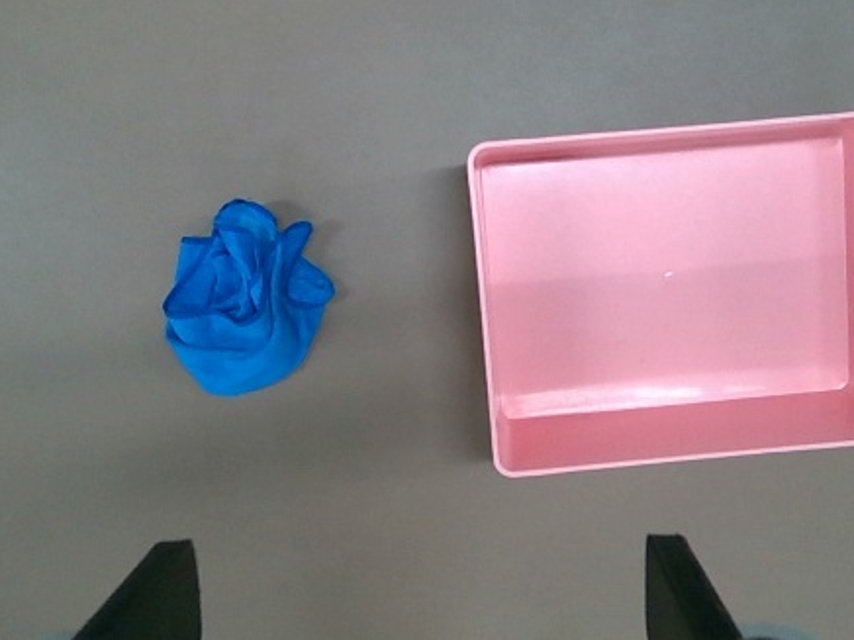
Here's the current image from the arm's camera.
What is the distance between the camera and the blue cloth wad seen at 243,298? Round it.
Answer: 0.60 m
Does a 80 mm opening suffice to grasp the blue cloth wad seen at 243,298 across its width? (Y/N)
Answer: N
